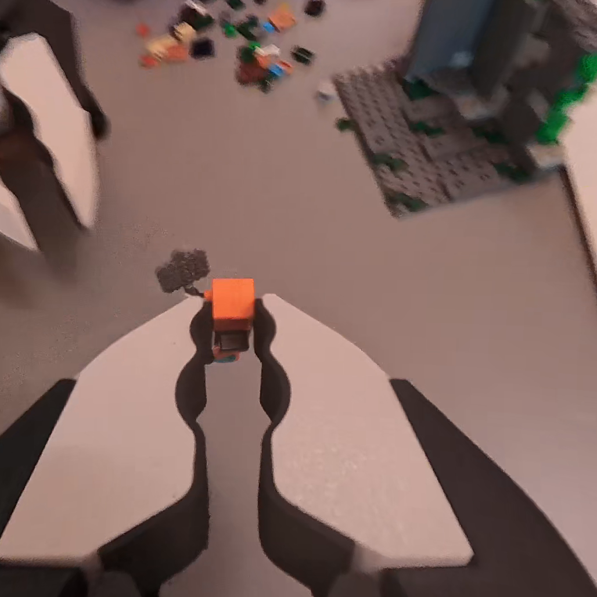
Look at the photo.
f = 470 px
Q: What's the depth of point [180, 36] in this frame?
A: About 365 millimetres from the camera.
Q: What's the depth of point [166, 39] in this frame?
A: About 368 millimetres from the camera.
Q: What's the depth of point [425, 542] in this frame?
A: About 66 millimetres from the camera.
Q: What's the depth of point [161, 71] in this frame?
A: About 358 millimetres from the camera.
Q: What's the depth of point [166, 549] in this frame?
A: About 65 millimetres from the camera.
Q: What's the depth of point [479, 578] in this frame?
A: About 63 millimetres from the camera.
